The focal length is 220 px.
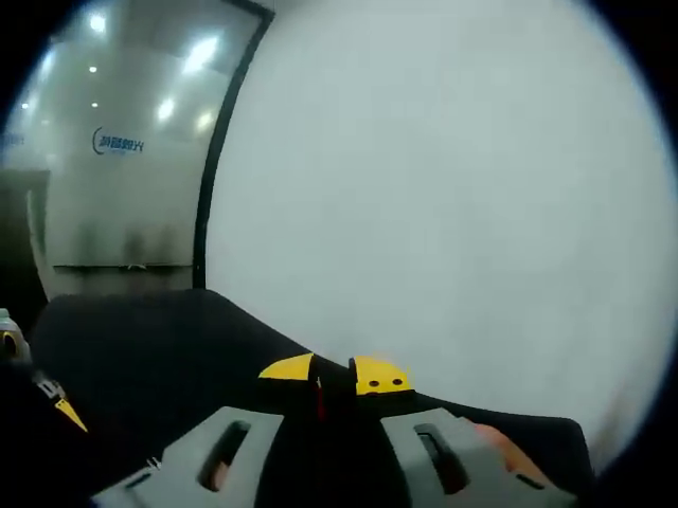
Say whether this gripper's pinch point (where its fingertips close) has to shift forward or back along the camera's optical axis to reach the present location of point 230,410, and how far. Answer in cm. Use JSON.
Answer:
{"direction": "back", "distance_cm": 7.5}

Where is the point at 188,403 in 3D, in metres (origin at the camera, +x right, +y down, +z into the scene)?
(-0.215, 0.220, 0.217)

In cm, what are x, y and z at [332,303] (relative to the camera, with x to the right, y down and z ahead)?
(-0.9, 10.3, 45.1)

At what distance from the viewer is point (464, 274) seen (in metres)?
0.310

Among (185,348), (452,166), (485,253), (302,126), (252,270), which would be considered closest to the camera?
(485,253)

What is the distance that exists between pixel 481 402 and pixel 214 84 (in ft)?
4.450

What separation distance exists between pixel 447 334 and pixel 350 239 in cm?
24.9

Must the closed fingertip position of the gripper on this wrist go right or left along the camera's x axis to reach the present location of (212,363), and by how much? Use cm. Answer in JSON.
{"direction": "left", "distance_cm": 24.4}

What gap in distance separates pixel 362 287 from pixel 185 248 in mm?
754

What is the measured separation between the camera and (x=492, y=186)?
0.281 meters

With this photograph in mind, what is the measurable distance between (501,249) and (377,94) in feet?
1.272

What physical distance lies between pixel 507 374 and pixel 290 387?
0.381m

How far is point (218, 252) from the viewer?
0.740 meters

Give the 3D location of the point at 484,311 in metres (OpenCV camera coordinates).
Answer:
(0.232, 0.092, 0.288)

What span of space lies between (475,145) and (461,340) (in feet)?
1.061

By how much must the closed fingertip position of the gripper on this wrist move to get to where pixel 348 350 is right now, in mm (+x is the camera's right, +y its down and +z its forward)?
(12, 145, 301)

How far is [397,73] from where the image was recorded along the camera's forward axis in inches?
14.18

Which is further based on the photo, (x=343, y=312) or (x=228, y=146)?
(x=228, y=146)

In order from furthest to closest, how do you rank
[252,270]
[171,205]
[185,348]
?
[171,205] > [252,270] > [185,348]

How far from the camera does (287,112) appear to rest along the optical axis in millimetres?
547

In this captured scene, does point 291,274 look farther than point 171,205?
No

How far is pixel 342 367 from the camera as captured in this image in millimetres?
415

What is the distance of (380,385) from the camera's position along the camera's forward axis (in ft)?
0.252

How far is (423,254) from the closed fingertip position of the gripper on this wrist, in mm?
263

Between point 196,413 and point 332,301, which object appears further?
point 332,301

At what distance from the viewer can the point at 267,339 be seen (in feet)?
1.611

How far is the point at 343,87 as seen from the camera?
1.438 ft
